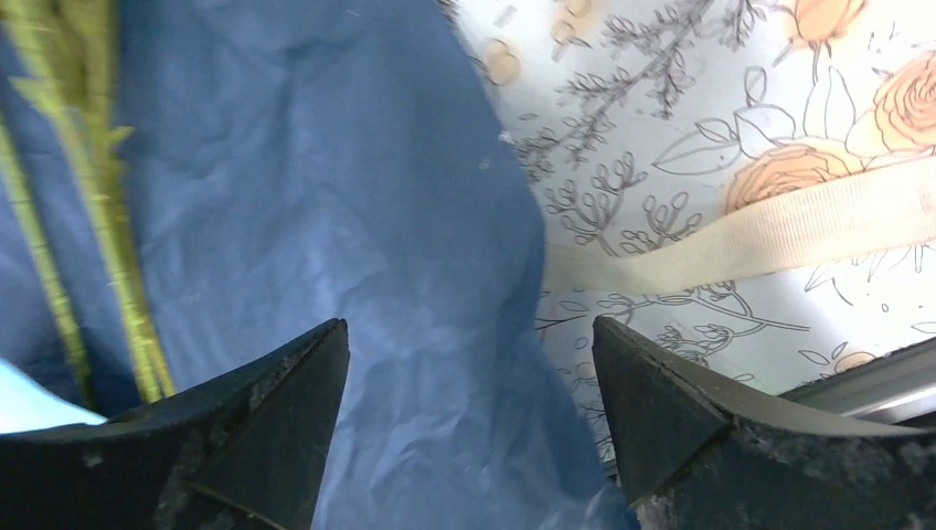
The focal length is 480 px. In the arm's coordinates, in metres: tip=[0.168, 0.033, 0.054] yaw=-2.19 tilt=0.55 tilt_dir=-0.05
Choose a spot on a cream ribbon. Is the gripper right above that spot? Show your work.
Cream ribbon: pixel (862, 214)
Where the gripper would land: (509, 269)
Error right in the picture ~ 0.111 m
Error up in the picture ~ 0.032 m
Picture right, in the arm's axes = (cos(yaw), sin(yaw)) = (cos(-2.19), sin(-2.19)) = (-0.580, -0.814)
Picture up, in the arm's axes = (-sin(yaw), cos(yaw)) = (0.814, -0.580)
Move = error right * picture right + error up * picture up = 0.111 * (-0.580, -0.814) + 0.032 * (0.814, -0.580) = (-0.038, -0.109) m
New position = tip + move = (0.168, 0.033) + (-0.038, -0.109) = (0.130, -0.076) m
Distance to move = sqrt((-0.038)**2 + (-0.109)**2) = 0.115 m
Lined up (within 0.02 m)? 0.115 >= 0.02, so no
